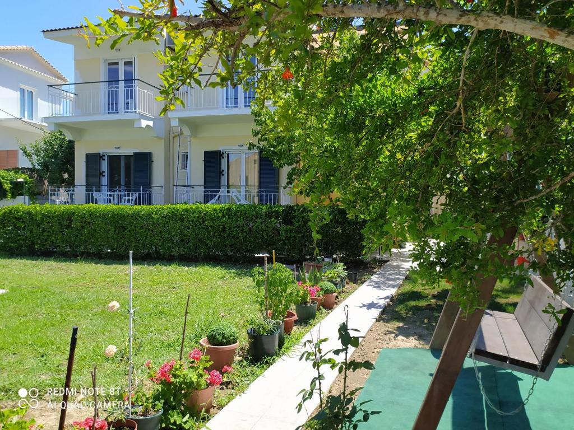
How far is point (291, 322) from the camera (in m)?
5.80
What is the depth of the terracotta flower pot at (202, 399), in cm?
357.2
